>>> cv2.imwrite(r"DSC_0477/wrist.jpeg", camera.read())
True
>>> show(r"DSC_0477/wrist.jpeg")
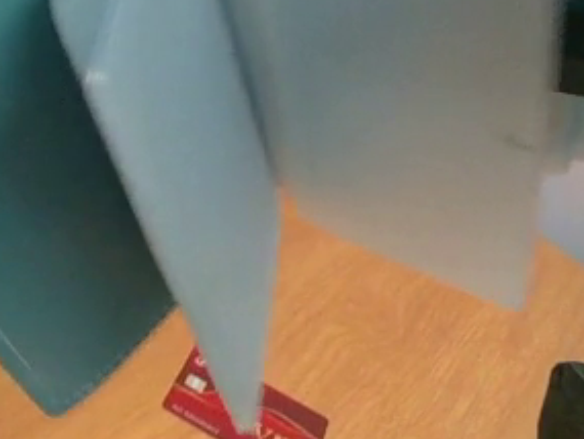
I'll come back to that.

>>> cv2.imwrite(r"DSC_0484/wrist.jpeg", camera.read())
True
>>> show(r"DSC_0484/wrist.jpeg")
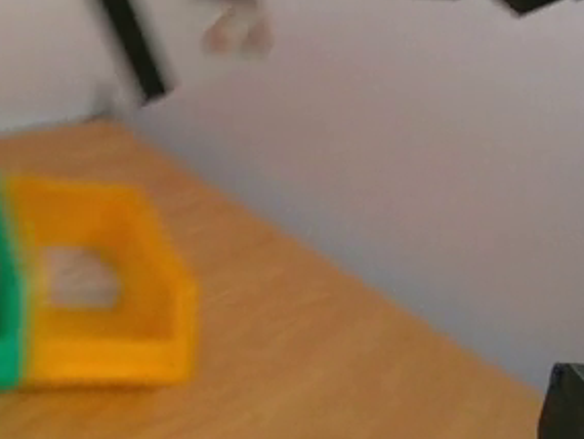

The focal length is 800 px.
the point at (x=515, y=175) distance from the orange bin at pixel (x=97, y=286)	0.406 metres
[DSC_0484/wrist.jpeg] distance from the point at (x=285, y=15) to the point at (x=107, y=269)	0.370 metres
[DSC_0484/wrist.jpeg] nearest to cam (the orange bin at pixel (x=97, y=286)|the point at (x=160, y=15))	the point at (x=160, y=15)
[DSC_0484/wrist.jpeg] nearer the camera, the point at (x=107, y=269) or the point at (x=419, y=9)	the point at (x=107, y=269)
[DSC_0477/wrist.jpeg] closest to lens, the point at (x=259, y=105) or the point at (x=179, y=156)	the point at (x=179, y=156)
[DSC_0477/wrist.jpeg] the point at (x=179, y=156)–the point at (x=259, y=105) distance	0.042 metres
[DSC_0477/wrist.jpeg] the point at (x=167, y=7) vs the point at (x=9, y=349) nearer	the point at (x=167, y=7)
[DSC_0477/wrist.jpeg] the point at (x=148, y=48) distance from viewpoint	0.107 metres
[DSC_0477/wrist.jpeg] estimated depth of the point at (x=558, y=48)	0.131 metres
